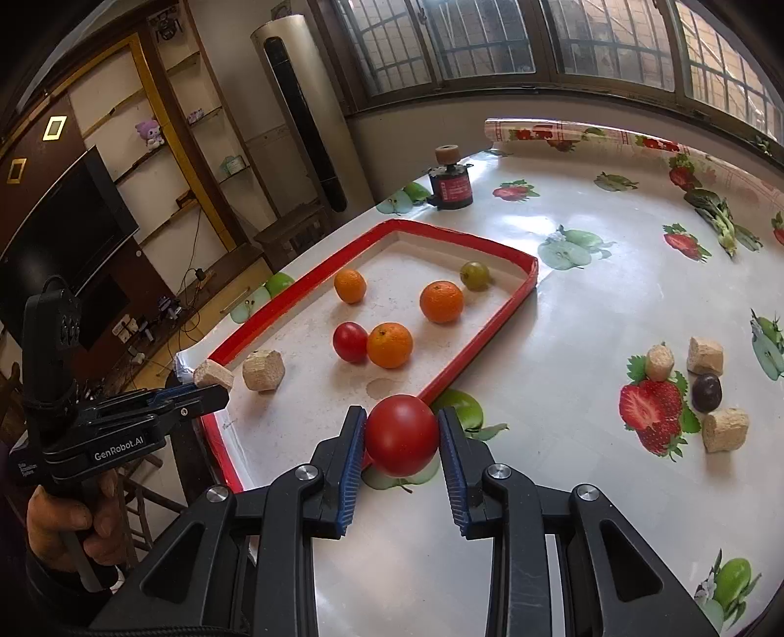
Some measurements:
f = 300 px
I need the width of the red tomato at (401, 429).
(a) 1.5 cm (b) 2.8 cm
b
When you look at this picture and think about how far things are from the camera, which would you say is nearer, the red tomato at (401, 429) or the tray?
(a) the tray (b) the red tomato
b
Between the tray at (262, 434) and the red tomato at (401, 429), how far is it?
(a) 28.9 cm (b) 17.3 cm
b
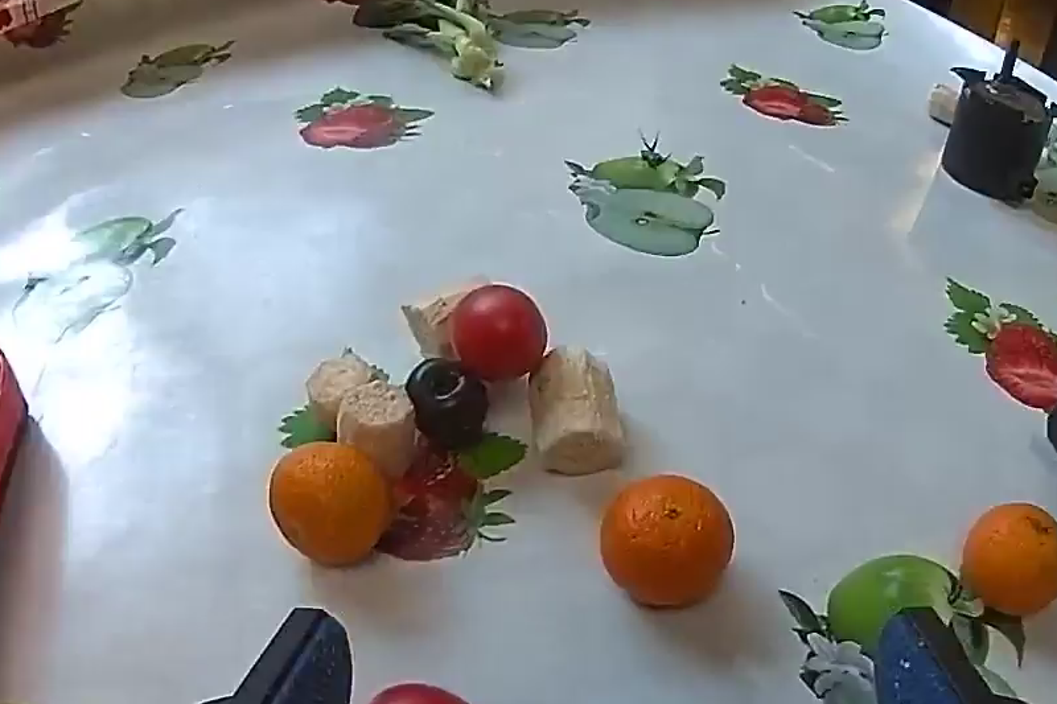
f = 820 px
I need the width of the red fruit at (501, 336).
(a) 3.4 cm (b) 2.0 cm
a
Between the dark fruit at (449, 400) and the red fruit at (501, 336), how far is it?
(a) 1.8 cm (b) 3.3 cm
b
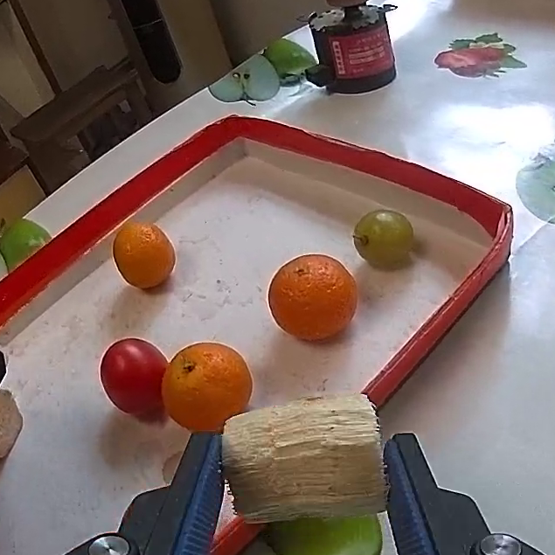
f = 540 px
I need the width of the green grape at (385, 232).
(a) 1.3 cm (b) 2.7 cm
b
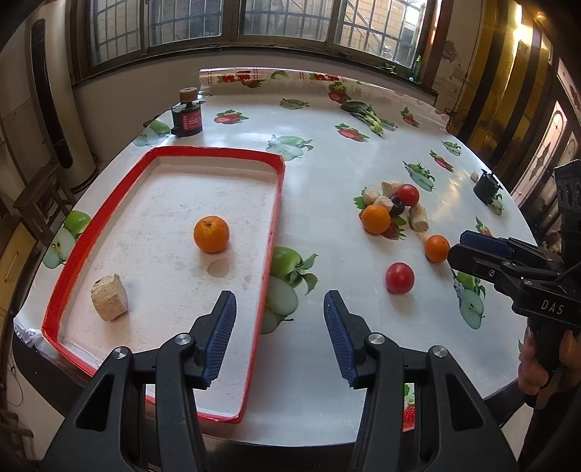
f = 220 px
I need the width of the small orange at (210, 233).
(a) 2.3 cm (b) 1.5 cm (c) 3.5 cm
c
